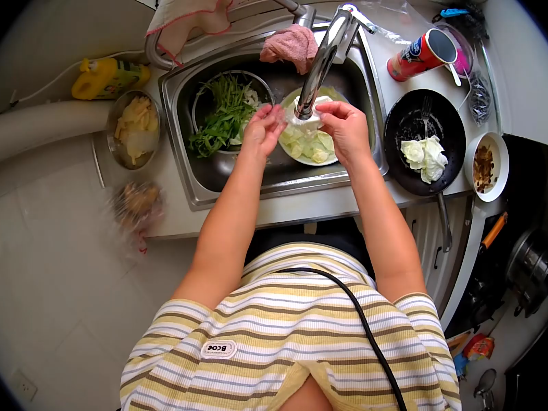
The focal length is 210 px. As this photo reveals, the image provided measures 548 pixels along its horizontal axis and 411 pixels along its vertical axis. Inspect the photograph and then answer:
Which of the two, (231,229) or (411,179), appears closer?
(231,229)

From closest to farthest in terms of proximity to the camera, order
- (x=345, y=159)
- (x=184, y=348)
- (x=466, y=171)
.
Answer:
(x=184, y=348), (x=345, y=159), (x=466, y=171)

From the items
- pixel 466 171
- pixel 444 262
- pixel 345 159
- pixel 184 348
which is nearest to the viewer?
pixel 184 348

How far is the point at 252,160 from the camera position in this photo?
41.0 cm

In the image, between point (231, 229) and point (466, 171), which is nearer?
point (231, 229)

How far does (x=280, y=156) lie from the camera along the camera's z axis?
664mm

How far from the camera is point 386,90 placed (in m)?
0.404

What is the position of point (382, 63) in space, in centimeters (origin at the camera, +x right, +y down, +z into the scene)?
(26.6, -35.1, 37.7)

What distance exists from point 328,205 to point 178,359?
1.574 ft

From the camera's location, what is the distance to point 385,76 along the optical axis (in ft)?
1.282

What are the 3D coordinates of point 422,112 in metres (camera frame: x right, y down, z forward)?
(0.377, -0.238, 0.393)

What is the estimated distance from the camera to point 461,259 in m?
0.526

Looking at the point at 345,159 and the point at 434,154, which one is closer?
the point at 345,159

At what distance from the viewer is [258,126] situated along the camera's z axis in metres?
0.425

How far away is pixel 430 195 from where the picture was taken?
446 mm

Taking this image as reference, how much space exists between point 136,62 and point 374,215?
70.1 cm

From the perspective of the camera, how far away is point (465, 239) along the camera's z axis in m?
0.498

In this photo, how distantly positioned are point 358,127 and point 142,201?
582 mm

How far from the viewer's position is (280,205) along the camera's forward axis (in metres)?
0.548

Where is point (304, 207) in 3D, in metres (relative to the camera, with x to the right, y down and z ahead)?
(0.079, 0.004, 0.542)

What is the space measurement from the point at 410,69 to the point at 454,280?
78.1cm

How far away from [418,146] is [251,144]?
400 millimetres

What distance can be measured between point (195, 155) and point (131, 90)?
29.5 centimetres
